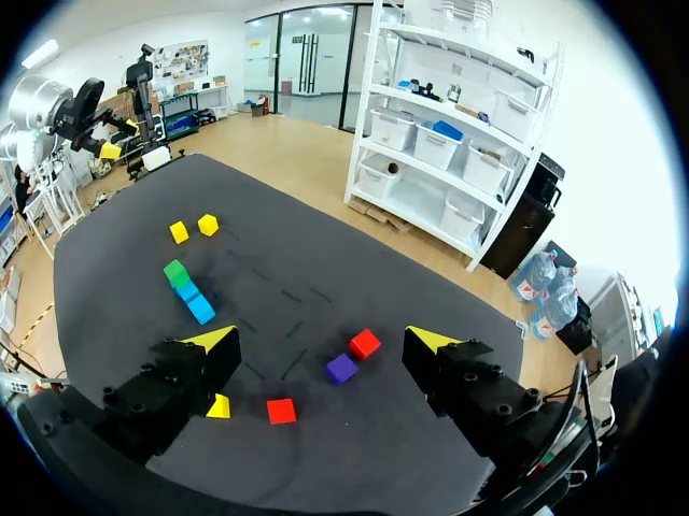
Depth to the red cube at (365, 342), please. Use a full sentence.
The range from the camera to the red cube at (365, 342) is 28.7 cm.

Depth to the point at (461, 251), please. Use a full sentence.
The range from the camera to the point at (461, 251) is 139.8 cm.

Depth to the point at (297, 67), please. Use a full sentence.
The range from the camera to the point at (297, 67) is 271.0 cm.

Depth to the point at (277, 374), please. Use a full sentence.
The range from the camera to the point at (277, 374) is 27.0 cm.

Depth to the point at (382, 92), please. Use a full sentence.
The range from the camera to the point at (382, 92) is 115.2 cm.

